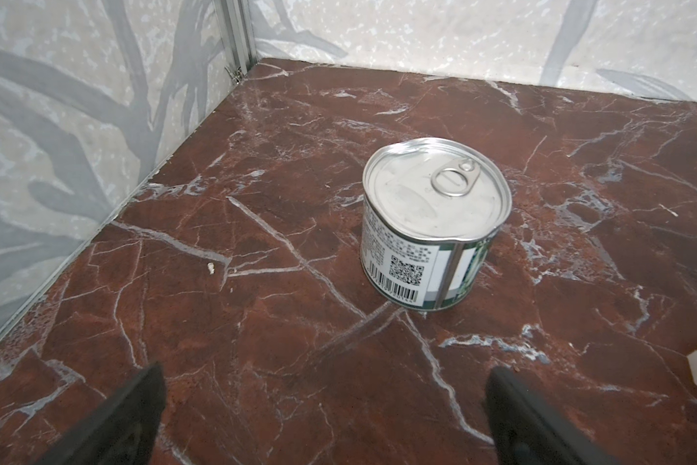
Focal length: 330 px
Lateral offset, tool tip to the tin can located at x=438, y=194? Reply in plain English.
That's 6.3 cm right.
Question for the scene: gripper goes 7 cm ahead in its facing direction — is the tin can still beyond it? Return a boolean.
true
